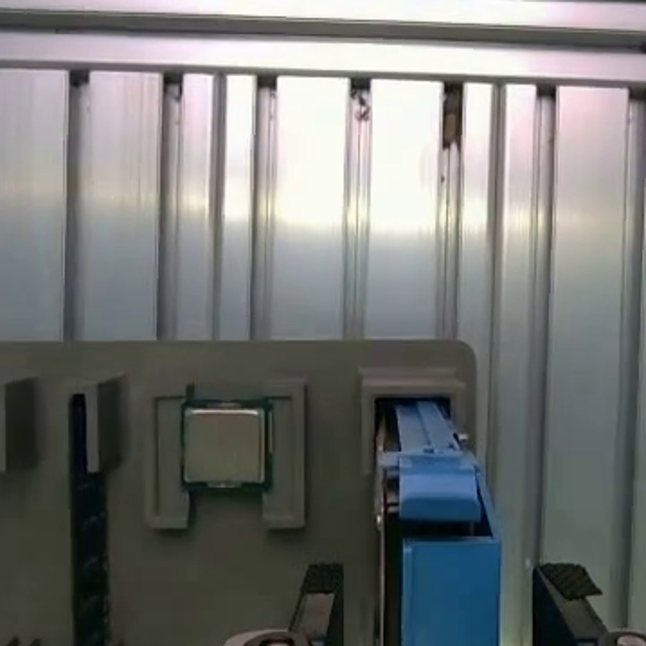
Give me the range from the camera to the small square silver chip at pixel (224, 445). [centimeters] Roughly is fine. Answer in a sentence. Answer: From the viewpoint of this photo, the small square silver chip at pixel (224, 445) is 29 cm away.
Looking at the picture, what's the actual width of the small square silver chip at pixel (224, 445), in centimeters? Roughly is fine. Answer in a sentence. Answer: Edge to edge, the small square silver chip at pixel (224, 445) spans 3 cm.
